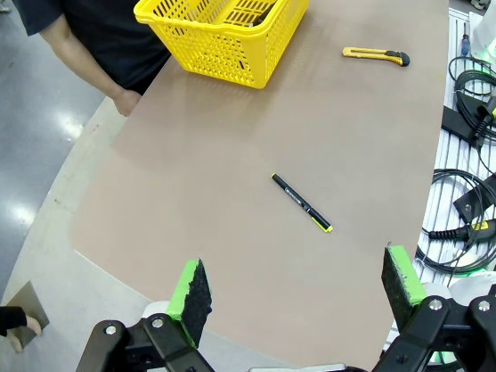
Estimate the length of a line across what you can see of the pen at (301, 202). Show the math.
Physical size ~ 13.4 cm
Edges: (273, 174), (330, 231)
Size in the image = sqrt((330 - 273)**2 + (231 - 174)**2) = 81 px
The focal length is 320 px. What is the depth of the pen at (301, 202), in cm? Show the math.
Distance from the camera = focal length * physical size / size in the image = 320 * 13.4 / 81 = 52.9 cm
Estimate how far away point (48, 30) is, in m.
0.571
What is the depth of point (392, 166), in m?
0.534
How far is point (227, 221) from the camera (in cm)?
51.6
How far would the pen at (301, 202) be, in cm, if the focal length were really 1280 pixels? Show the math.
Distance from the camera = focal length * physical size / size in the image = 1280 * 13.4 / 81 = 211.8 cm
